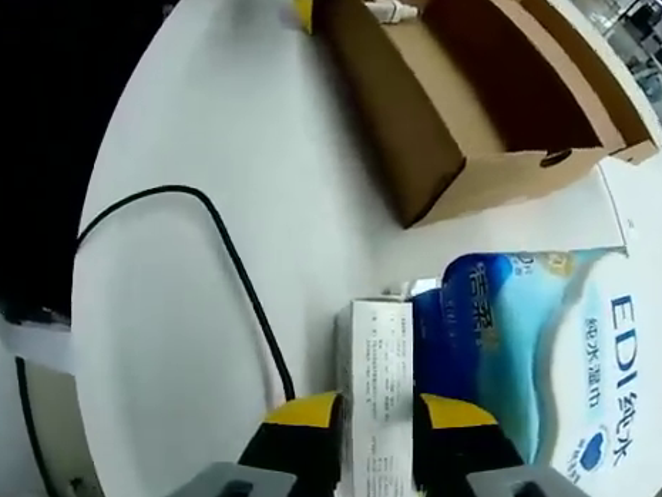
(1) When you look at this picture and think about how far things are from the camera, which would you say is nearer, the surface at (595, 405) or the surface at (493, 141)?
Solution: The surface at (595, 405).
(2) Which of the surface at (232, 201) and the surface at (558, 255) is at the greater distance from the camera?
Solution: The surface at (232, 201).
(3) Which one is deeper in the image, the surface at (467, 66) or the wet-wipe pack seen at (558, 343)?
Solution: The surface at (467, 66).
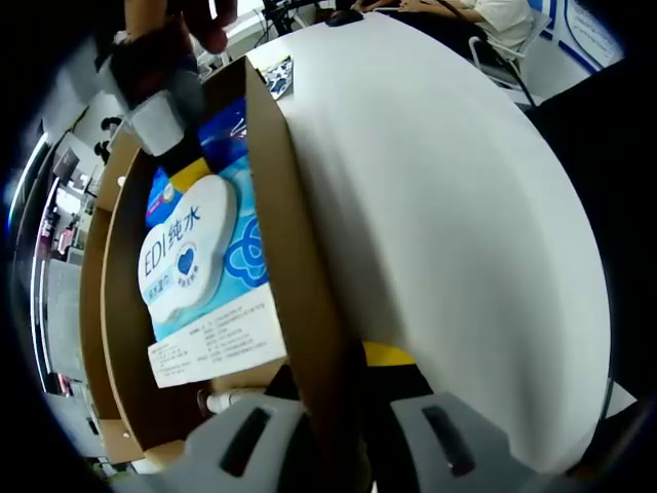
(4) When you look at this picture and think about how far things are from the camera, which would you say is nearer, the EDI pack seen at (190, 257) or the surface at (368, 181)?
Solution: The EDI pack seen at (190, 257).
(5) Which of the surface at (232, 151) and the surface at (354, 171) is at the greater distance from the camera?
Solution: The surface at (354, 171).
